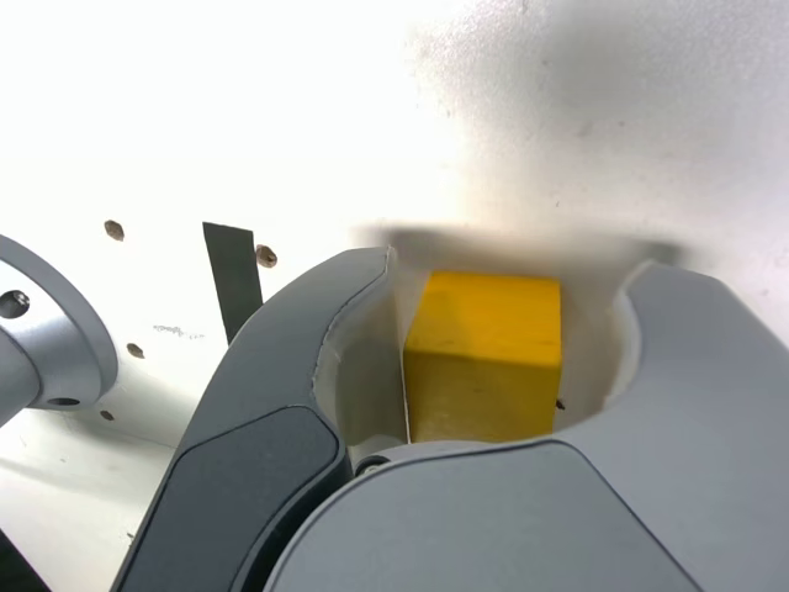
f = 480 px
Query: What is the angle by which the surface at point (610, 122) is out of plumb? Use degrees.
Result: 90 degrees
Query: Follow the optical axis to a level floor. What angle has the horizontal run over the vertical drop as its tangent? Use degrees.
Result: 38 degrees
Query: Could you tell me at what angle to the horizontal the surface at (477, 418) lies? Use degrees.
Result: 4 degrees
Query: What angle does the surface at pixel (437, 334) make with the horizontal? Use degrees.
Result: 88 degrees
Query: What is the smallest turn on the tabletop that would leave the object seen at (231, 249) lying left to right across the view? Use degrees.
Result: 89 degrees
